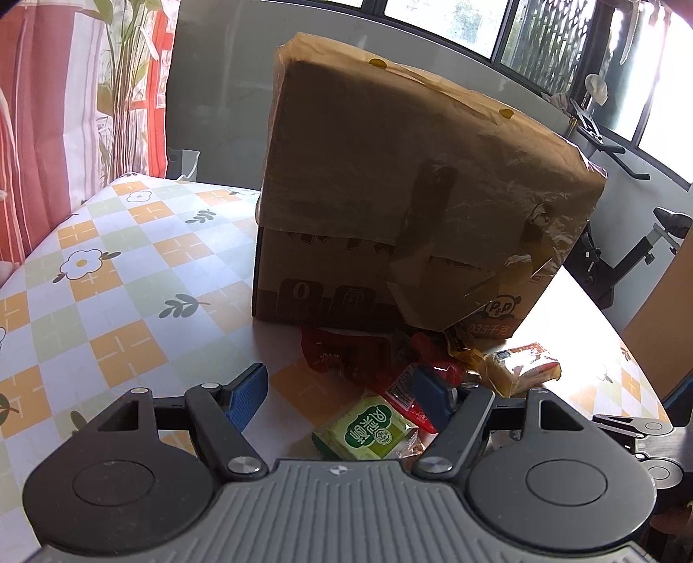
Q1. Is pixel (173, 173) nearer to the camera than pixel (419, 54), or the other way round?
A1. pixel (173, 173)

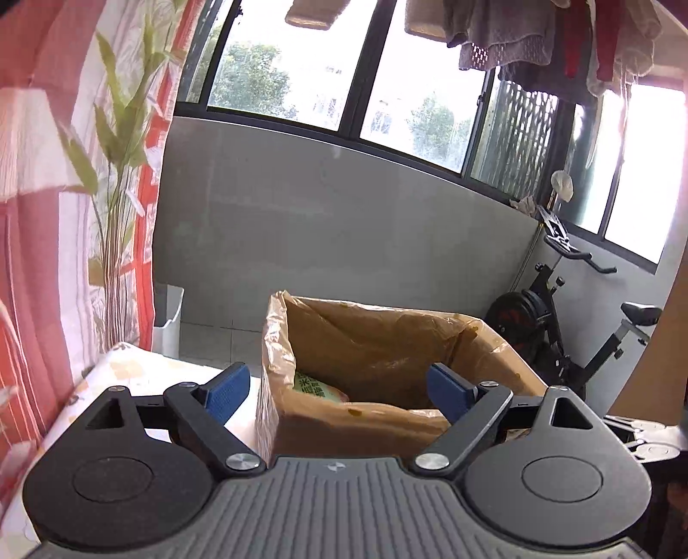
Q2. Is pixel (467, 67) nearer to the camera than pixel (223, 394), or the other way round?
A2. pixel (223, 394)

